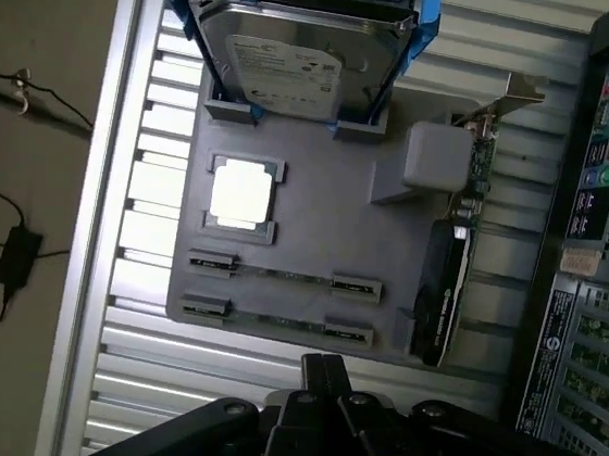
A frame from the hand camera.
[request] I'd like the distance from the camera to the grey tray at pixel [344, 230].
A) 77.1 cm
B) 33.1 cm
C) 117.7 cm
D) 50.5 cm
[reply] B
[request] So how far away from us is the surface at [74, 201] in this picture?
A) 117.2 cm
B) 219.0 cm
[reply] A
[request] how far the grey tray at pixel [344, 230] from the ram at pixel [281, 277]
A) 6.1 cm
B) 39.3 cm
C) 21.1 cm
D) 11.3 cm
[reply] A
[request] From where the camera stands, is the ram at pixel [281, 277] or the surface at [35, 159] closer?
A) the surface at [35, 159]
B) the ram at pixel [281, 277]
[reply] B
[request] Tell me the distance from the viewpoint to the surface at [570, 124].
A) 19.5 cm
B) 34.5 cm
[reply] B
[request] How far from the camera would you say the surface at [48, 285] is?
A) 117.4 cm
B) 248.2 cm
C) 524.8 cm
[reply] A
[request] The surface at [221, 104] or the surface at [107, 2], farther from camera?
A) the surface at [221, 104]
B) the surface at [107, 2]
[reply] B
